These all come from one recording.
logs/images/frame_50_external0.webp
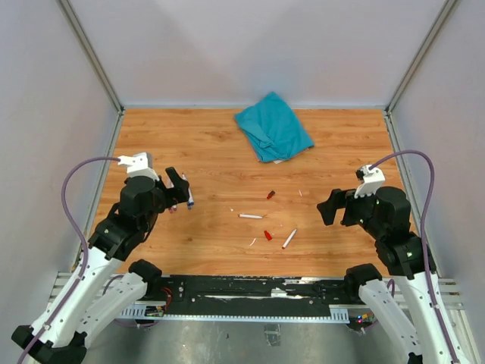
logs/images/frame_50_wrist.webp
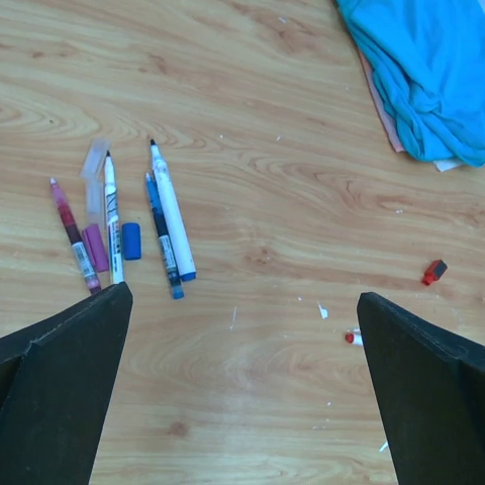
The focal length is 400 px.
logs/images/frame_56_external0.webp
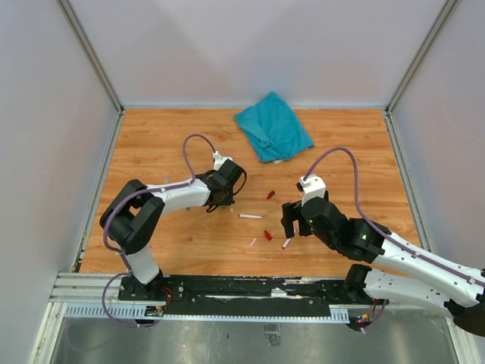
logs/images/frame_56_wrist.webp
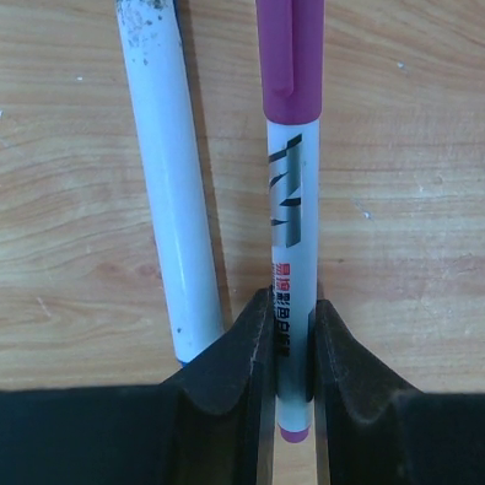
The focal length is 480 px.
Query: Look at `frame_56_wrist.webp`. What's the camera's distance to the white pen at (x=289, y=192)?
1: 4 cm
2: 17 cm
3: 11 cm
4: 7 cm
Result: 3
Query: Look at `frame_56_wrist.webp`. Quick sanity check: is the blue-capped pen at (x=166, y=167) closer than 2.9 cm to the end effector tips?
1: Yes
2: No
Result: 2
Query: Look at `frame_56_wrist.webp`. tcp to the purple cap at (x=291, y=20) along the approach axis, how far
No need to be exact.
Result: 1 cm
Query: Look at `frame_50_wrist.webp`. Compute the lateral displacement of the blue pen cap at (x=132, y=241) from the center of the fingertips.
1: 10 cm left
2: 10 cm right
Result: 1
